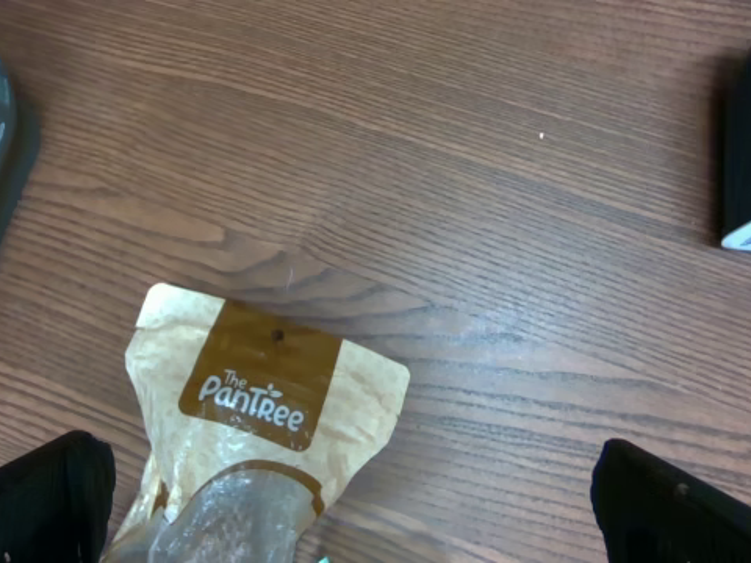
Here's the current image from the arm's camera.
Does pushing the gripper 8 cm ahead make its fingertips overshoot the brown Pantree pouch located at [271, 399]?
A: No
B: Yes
A
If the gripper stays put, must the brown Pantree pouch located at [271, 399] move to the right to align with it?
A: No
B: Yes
B
